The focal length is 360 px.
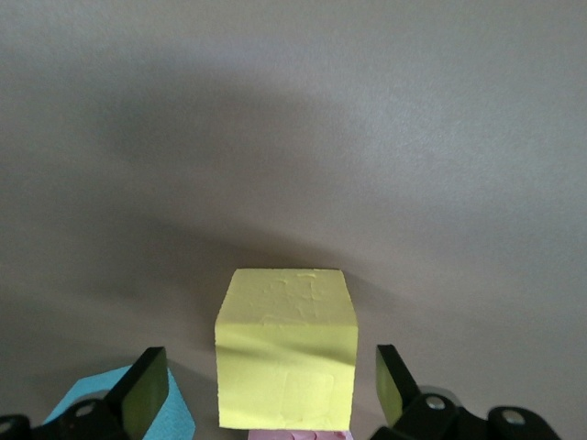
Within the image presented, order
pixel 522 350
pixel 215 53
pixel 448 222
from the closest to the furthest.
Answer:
1. pixel 215 53
2. pixel 448 222
3. pixel 522 350

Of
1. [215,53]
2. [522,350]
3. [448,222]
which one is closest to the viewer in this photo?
[215,53]

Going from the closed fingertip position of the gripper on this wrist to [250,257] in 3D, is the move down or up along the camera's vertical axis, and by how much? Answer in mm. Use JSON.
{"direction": "up", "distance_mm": 39}

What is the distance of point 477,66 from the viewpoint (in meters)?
0.176

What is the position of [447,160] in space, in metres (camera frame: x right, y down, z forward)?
(0.081, -0.032, 0.189)

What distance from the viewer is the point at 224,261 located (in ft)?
0.675

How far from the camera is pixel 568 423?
237 mm

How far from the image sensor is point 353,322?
0.153 m

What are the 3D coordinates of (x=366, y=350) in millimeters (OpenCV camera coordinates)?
(44, 81, 222)

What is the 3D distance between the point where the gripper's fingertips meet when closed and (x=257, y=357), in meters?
0.013

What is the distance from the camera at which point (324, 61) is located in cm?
17.6

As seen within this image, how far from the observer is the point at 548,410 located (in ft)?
0.766

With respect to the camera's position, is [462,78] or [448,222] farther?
[448,222]

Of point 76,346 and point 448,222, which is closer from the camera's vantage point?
point 448,222

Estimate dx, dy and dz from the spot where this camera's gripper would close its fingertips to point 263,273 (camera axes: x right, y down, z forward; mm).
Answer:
(-7, -30, 37)

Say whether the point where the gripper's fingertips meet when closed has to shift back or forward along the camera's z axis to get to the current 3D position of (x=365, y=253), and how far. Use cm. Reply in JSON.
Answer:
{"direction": "forward", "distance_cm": 4.0}

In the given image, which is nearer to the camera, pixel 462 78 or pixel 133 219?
pixel 462 78

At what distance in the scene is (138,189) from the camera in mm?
194

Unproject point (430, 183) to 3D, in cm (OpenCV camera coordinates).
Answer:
(7.3, -2.1, 19.2)

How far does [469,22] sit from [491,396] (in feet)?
0.737

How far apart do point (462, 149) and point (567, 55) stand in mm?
65

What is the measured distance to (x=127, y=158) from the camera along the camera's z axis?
19.0 centimetres

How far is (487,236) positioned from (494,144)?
51 mm

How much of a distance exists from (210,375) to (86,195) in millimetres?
133

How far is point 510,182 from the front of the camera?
0.192 metres

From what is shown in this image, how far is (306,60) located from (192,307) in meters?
0.154

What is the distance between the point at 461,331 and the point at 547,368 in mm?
64
